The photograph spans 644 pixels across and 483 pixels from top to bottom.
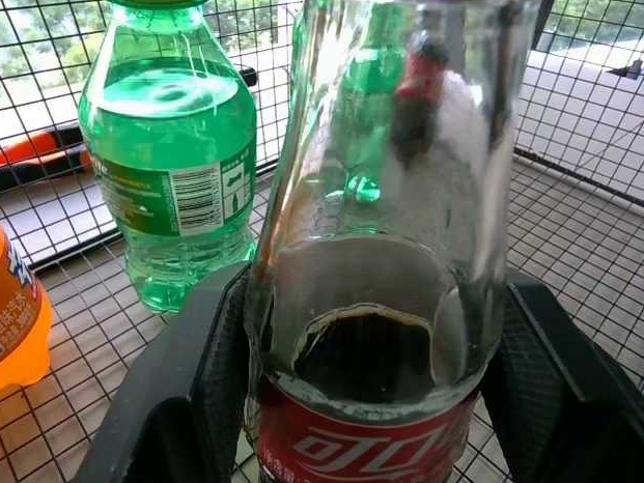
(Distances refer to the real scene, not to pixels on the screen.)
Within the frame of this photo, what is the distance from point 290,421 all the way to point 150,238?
11.1cm

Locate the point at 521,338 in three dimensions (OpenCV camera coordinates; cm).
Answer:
(3.3, 1.6, 6.8)

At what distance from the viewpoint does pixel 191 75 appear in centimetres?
13.4

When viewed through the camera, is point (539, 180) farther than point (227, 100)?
Yes

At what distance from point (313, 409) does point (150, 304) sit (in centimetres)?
15.3

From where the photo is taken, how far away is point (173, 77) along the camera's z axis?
0.435ft

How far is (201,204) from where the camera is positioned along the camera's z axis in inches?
5.91

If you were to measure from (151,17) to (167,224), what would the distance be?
2.68 inches

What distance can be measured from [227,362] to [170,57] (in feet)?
0.345

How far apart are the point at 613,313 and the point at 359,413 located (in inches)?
9.31

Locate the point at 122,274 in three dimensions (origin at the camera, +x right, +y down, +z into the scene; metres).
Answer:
(-0.114, 0.019, 0.232)

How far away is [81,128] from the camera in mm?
139

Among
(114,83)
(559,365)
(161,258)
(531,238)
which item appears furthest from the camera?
(531,238)

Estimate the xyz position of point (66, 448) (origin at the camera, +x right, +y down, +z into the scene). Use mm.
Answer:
(-103, 83, 161)

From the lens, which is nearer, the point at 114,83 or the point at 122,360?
the point at 114,83

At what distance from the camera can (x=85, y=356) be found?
0.633 ft

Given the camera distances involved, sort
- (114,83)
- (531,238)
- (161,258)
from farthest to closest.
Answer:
1. (531,238)
2. (161,258)
3. (114,83)

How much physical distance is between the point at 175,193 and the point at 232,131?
3.0 centimetres

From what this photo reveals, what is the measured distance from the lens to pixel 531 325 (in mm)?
68

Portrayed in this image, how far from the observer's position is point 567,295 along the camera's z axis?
0.799 feet

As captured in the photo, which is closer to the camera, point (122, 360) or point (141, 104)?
point (141, 104)

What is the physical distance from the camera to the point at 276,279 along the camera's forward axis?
7.0cm

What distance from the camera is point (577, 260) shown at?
0.872 ft
